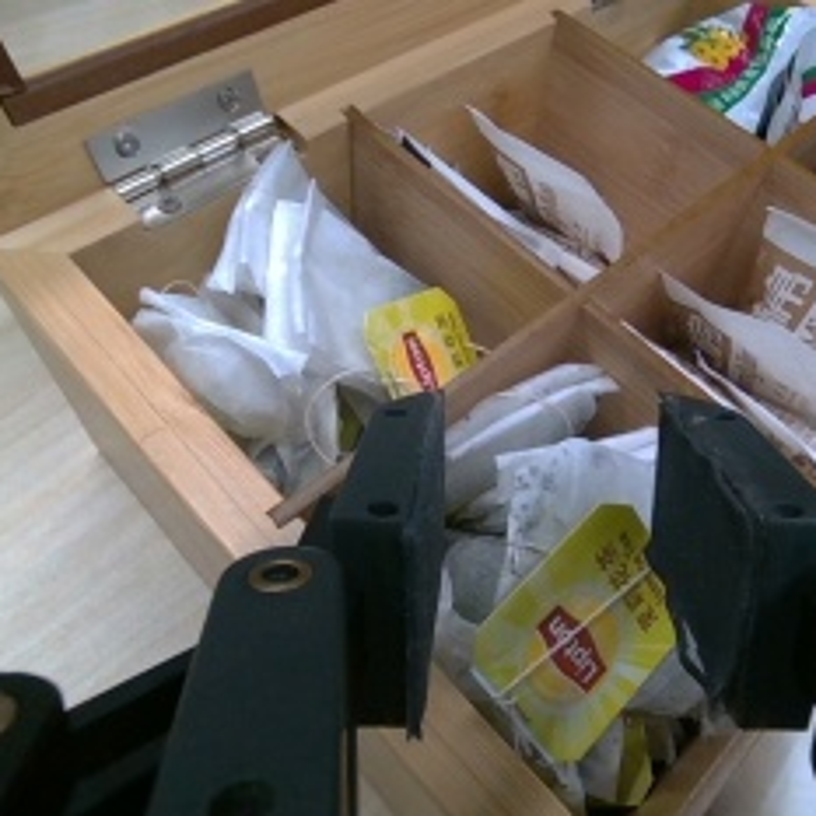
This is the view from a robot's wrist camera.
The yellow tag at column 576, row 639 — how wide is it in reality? 27 mm
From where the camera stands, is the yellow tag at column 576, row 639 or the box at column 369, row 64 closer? the yellow tag
